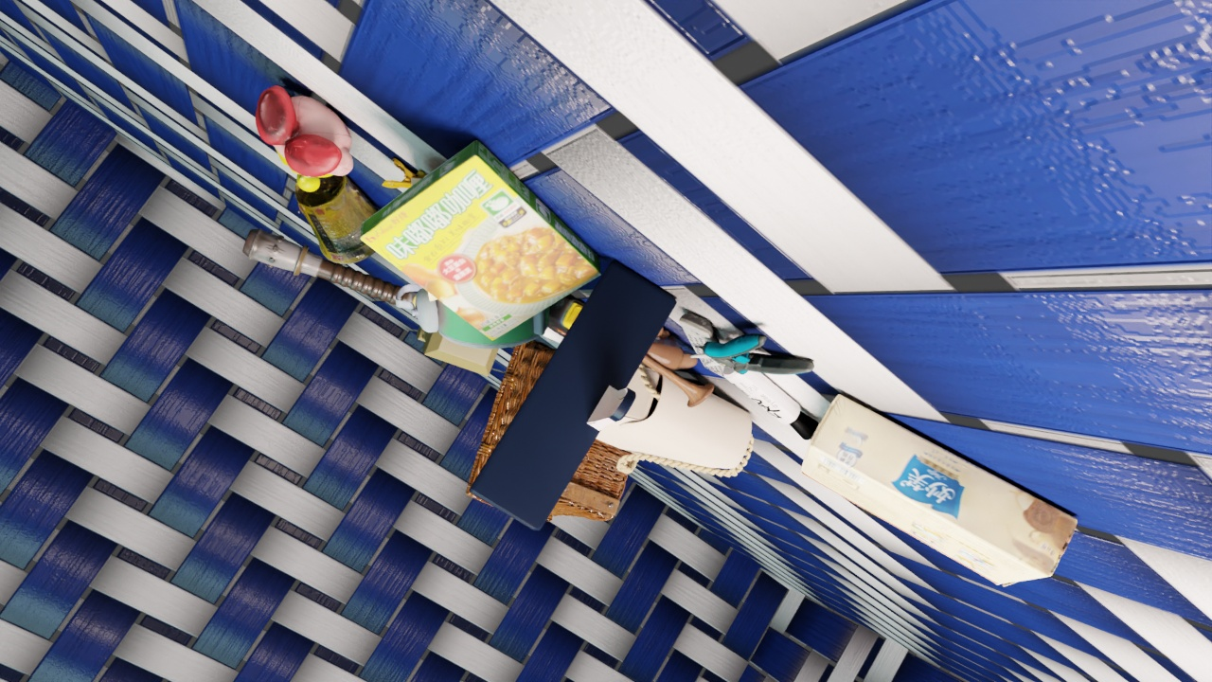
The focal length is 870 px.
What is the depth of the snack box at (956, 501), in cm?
76.2
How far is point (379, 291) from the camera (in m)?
1.063
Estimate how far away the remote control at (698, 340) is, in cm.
82.7
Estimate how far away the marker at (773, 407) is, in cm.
83.7
